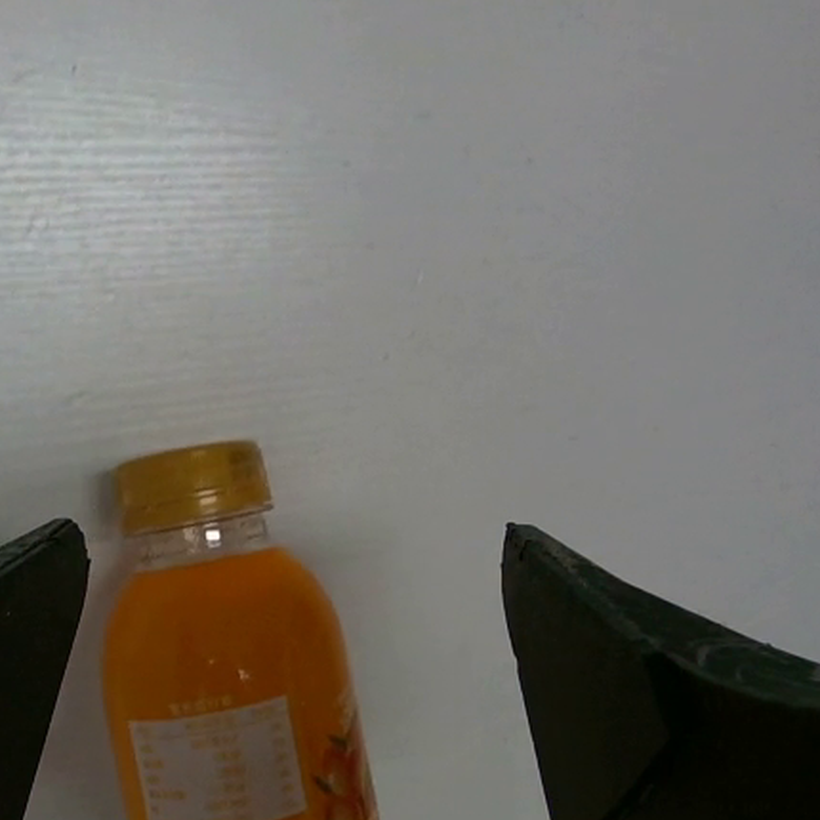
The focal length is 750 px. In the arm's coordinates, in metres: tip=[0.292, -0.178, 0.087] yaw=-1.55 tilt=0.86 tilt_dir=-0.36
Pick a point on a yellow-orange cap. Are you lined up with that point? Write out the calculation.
Yellow-orange cap: at (182, 487)
Going straight down, the gripper lands at: (234, 509)
Offset right in the image ≈ -0.012 m
Offset up in the image ≈ 0.005 m
Image right, in the arm's axes = (cos(yaw), sin(yaw)) = (cos(-1.55), sin(-1.55)) = (0.021, -1.000)
Image up, in the arm's axes = (-sin(yaw), cos(yaw)) = (1.000, 0.021)
Move = offset right × image right + offset up × image up = -0.012 × (0.021, -1.000) + 0.005 × (1.000, 0.021) = (0.005, 0.012) m
Goal = tip + move = (0.292, -0.178) + (0.005, 0.012) = (0.297, -0.166) m
Distance to move = √(0.005² + 0.012²) = 0.013 m
Lined up (within 0.02 m)? 0.013 < 0.02, so yes
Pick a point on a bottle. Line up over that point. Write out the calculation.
Bottle: at (227, 687)
Going straight down, the gripper lands at: (234, 509)
Offset right in the image ≈ -0.008 m
Offset up in the image ≈ -0.037 m
Image right, in the arm's axes = (cos(yaw), sin(yaw)) = (cos(-1.55), sin(-1.55)) = (0.021, -1.000)
Image up, in the arm's axes = (-sin(yaw), cos(yaw)) = (1.000, 0.021)
Move = offset right × image right + offset up × image up = -0.008 × (0.021, -1.000) + (-0.037) × (1.000, 0.021) = (-0.037, 0.007) m
Goal = tip + move = (0.292, -0.178) + (-0.037, 0.007) = (0.255, -0.171) m
Distance to move = √((-0.037)² + 0.007²) = 0.038 m
Lined up before moving (within 0.02 m)? 0.038 ≥ 0.02, so no
